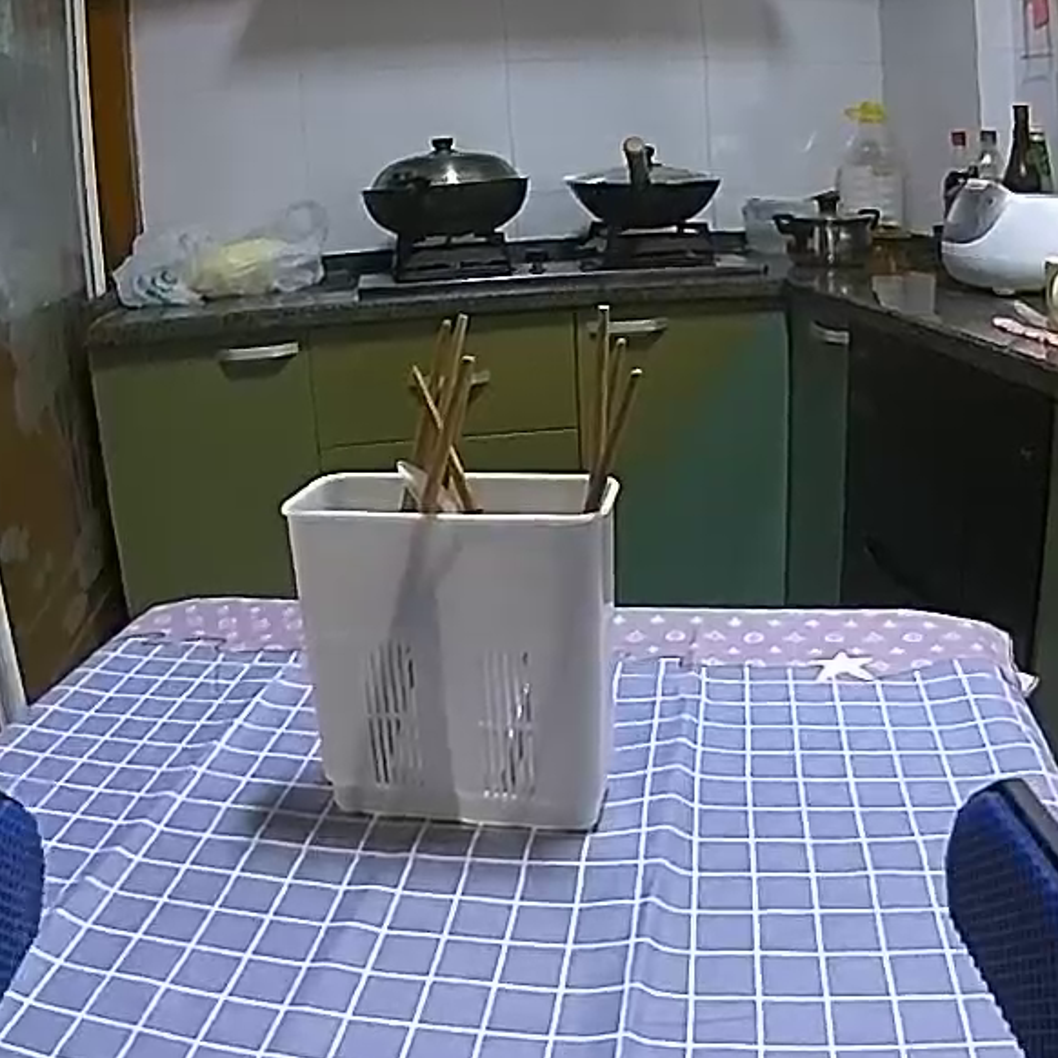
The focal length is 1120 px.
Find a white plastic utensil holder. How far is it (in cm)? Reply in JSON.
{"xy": [460, 642], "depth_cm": 49.1}
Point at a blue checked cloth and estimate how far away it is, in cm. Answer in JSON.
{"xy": [493, 1042], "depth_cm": 37.8}
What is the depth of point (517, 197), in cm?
212.9
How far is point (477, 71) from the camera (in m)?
2.354
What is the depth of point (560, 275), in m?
1.999
